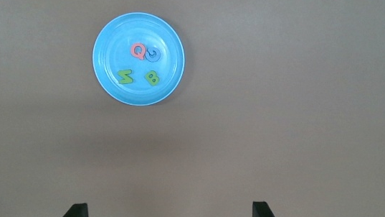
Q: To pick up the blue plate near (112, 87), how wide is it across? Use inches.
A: 7.8 inches
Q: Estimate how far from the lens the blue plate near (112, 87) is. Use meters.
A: 0.615 meters
